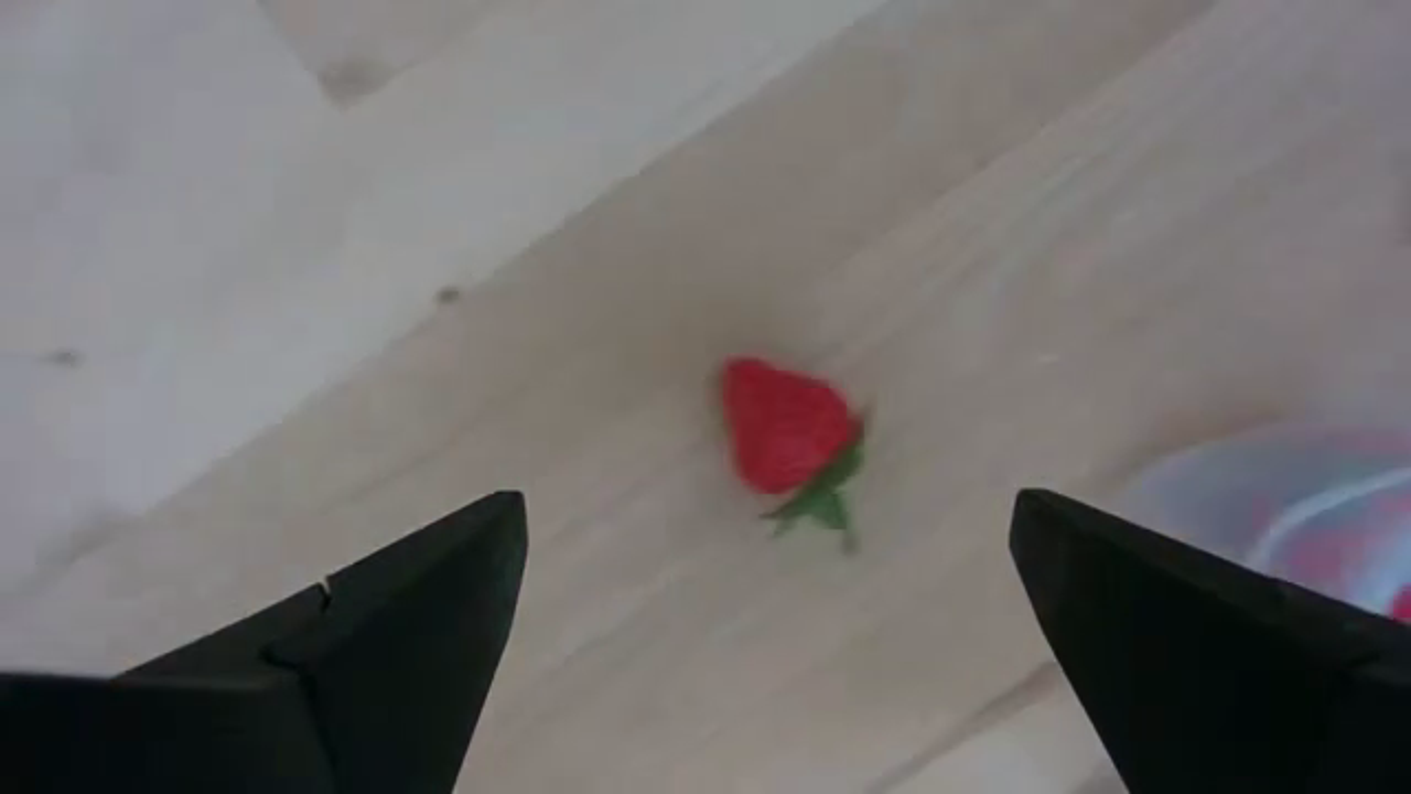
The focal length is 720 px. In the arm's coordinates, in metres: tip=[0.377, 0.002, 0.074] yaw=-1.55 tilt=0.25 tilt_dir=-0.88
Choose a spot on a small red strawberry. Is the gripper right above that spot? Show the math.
Small red strawberry: at (796, 428)
Spot straight below the gripper: (690, 418)
Error right in the image ~ 0.021 m
Error up in the image ~ 0.002 m
Image right, in the arm's axes = (cos(yaw), sin(yaw)) = (cos(-1.55), sin(-1.55)) = (0.021, -1.000)
Image up, in the arm's axes = (-sin(yaw), cos(yaw)) = (1.000, 0.021)
Move = error right * image right + error up * image up = 0.021 * (0.021, -1.000) + 0.002 * (1.000, 0.021) = (0.002, -0.021) m
New position = tip + move = (0.377, 0.002) + (0.002, -0.021) = (0.379, -0.019) m
Length of the move = sqrt(0.002**2 + (-0.021)**2) = 0.021 m
Lined up (within 0.02 m)? 0.021 >= 0.02, so no
